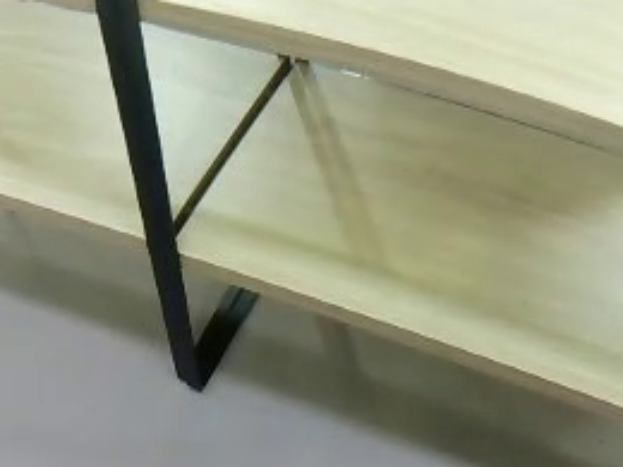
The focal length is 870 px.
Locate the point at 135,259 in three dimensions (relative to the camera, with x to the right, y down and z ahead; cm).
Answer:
(-14.7, 2.0, 71.6)

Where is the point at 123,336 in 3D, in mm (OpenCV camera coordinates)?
(-148, 79, 666)

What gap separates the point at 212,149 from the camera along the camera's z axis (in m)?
0.576

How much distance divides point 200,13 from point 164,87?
0.256m

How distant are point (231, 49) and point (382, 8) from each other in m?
0.301

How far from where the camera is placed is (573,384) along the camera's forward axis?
1.496 feet

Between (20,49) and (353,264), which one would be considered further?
(20,49)

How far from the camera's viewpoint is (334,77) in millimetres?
630

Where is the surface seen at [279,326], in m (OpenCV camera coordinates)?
(-0.025, 0.073, 0.674)

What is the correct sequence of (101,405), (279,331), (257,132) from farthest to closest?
(279,331) > (101,405) > (257,132)

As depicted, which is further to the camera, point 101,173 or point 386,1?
point 101,173

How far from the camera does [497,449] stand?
1.985 ft

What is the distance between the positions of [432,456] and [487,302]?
6.39 inches

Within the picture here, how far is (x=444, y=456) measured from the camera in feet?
1.972

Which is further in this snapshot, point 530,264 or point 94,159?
point 94,159

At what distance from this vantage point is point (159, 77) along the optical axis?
630 mm

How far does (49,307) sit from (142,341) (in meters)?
0.088

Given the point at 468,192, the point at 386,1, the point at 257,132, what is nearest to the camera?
the point at 386,1

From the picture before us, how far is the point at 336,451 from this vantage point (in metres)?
0.604

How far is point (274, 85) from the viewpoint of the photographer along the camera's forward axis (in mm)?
621

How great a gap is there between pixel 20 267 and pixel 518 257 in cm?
42.2

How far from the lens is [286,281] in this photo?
0.499 m

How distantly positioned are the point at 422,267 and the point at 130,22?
0.223 metres
